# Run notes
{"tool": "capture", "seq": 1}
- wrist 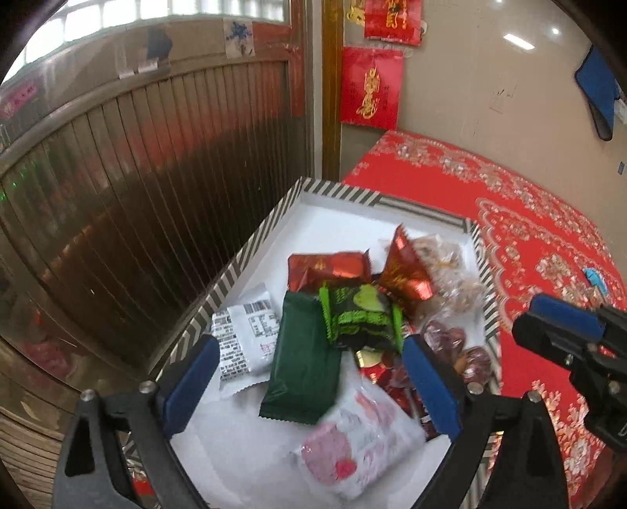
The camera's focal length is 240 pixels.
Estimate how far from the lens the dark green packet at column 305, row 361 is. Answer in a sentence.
The depth at the dark green packet at column 305, row 361 is 15.1 cm.

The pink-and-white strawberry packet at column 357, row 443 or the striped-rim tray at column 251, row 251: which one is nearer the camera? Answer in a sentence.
Comparing how far the pink-and-white strawberry packet at column 357, row 443 and the striped-rim tray at column 251, row 251 are from the camera, the nearer is the pink-and-white strawberry packet.

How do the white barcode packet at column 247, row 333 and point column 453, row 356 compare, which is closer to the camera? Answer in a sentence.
Measured from the camera, the closer of the white barcode packet at column 247, row 333 and point column 453, row 356 is point column 453, row 356.

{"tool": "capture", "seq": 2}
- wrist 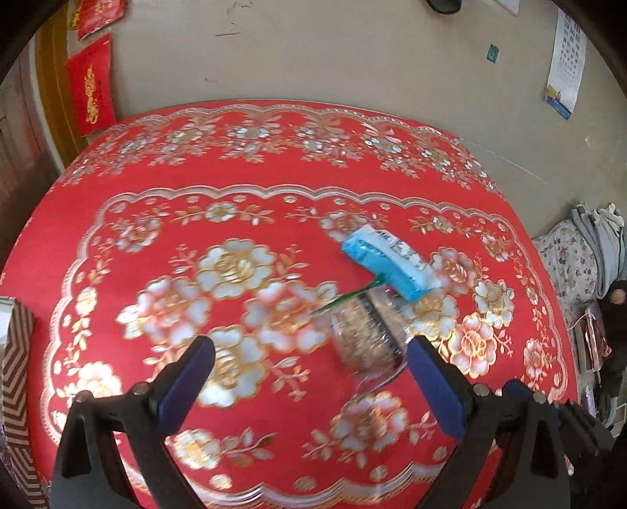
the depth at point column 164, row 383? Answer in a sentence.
Relative to the camera, point column 164, row 383 sits at a depth of 6.8 cm.

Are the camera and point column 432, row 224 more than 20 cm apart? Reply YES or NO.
YES

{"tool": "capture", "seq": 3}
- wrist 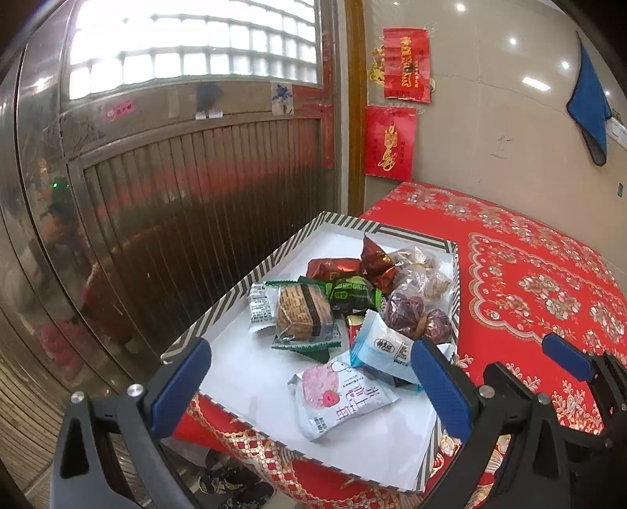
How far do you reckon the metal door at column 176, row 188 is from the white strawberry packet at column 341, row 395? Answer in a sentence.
The distance separating the metal door at column 176, row 188 and the white strawberry packet at column 341, row 395 is roughly 38.9 cm.

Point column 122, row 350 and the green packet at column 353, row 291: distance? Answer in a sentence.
The distance from point column 122, row 350 to the green packet at column 353, row 291 is 40.9 cm.

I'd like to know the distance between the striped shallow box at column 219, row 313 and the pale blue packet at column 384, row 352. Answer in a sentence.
The striped shallow box at column 219, row 313 and the pale blue packet at column 384, row 352 are 16.3 cm apart.

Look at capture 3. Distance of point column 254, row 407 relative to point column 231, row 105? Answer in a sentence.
Measured in 3D, the distance from point column 231, row 105 to point column 254, row 407 is 47.3 cm.

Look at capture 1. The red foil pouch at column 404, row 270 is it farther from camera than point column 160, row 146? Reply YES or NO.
NO

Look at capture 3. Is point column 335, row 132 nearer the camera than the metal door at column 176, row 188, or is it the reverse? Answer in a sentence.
For point column 335, row 132 versus the metal door at column 176, row 188, closer to the camera is the metal door at column 176, row 188.

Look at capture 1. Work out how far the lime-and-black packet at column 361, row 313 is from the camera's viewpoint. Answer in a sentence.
Along the camera's viewing axis, the lime-and-black packet at column 361, row 313 is 15.5 cm out.

